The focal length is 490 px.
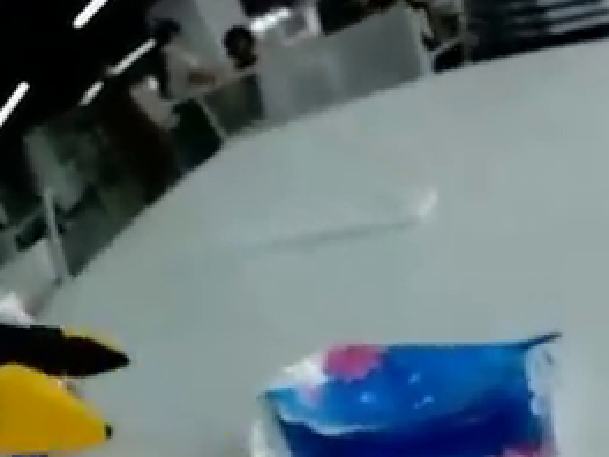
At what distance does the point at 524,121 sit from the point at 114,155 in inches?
185.24

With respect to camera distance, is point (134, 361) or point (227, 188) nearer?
point (134, 361)

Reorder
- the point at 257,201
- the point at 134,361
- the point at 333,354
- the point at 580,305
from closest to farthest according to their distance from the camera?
the point at 580,305, the point at 333,354, the point at 134,361, the point at 257,201

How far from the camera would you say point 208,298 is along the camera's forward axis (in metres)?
0.456

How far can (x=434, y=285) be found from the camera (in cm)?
29.8

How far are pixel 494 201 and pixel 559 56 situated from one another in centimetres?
50.7

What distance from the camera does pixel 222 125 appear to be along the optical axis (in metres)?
2.816

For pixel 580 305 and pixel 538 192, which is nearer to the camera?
pixel 580 305

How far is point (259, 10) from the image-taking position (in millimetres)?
3463

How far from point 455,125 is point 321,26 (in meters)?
3.200

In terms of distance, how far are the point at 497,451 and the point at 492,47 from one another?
1.292 m

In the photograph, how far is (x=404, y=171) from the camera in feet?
1.630

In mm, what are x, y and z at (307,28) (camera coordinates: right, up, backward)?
(-67, 1477, -3476)

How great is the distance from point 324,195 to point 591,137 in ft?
0.942

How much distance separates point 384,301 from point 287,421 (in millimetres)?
123

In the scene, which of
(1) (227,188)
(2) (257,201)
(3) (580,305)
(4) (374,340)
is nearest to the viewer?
(3) (580,305)

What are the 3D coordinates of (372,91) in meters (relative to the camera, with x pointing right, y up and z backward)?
(0.142, 0.317, -1.099)

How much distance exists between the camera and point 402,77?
3.464ft

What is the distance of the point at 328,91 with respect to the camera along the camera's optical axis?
3.795 feet

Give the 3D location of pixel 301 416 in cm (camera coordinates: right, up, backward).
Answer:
(-0.5, -8.3, -21.0)

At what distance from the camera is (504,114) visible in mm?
533

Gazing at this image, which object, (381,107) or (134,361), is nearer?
(134,361)

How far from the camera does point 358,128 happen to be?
0.760m
